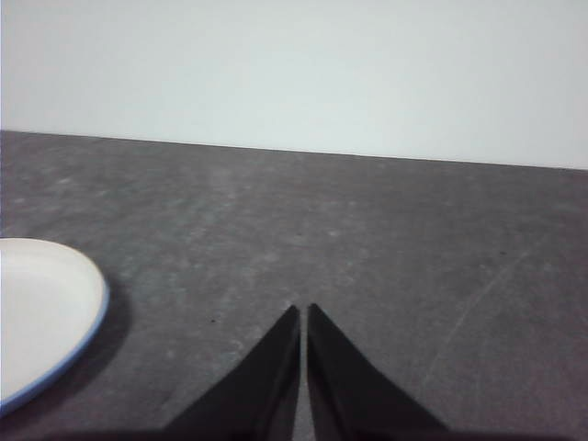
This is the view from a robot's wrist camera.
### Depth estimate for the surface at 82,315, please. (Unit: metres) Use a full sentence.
In this image, the depth of the surface at 82,315 is roughly 0.343 m.

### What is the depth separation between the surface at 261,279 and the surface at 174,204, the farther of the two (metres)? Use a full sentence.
Along the optical axis, the surface at 174,204 is offset behind the surface at 261,279 by 0.142 m.

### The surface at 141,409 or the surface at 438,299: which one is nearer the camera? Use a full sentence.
Of the surface at 141,409 and the surface at 438,299, the camera is closer to the surface at 141,409.

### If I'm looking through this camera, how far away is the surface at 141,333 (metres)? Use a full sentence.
The distance between the lens and the surface at 141,333 is 0.344 m.

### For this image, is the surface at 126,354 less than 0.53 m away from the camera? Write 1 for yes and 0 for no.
1

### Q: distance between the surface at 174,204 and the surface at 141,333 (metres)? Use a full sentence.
Measured in 3D, the distance from the surface at 174,204 to the surface at 141,333 is 0.241 m.

